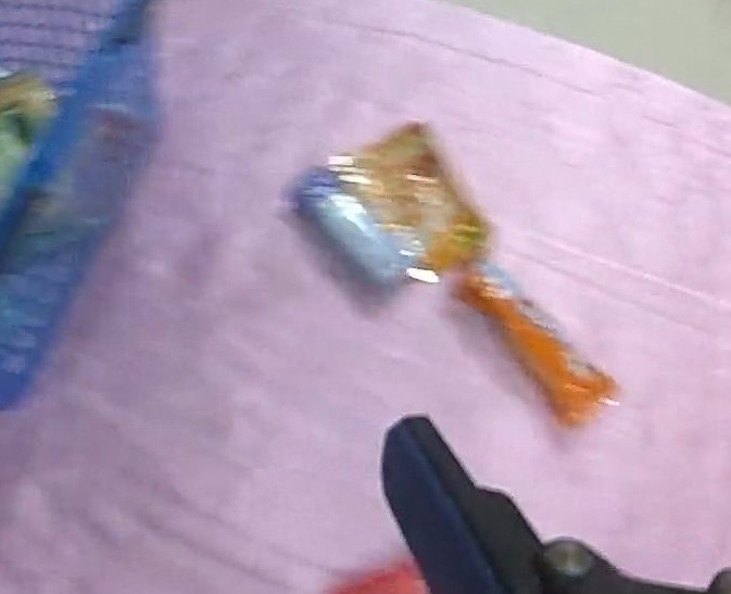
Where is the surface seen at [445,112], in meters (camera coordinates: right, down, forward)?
(0.057, -0.118, 0.426)

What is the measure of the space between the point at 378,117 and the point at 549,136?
4.66 inches

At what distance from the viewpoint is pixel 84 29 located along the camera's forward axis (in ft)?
1.157

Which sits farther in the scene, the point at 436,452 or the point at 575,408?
the point at 575,408

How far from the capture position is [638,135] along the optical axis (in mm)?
444

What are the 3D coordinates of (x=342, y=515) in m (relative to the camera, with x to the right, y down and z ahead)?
(-0.007, 0.103, 0.306)

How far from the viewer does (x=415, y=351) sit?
34.9 centimetres

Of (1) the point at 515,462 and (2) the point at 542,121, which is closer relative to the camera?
(1) the point at 515,462

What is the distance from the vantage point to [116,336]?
327mm

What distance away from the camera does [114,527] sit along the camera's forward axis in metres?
0.285

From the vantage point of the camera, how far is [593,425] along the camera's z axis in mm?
344

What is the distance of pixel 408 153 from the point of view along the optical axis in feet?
1.296

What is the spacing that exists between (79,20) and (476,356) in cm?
30.0

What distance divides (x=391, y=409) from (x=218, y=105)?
220 mm

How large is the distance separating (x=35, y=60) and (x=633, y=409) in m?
0.427

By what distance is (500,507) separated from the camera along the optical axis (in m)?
0.098

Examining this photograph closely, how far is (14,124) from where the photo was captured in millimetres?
348

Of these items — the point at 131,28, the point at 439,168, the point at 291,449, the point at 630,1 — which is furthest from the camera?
the point at 630,1

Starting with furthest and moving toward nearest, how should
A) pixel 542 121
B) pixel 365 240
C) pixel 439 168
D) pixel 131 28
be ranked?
pixel 542 121 > pixel 439 168 > pixel 365 240 > pixel 131 28

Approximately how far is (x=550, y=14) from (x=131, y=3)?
109.6cm

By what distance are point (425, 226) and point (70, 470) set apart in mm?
232

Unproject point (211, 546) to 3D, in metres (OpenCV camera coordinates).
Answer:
(-0.066, 0.117, 0.289)
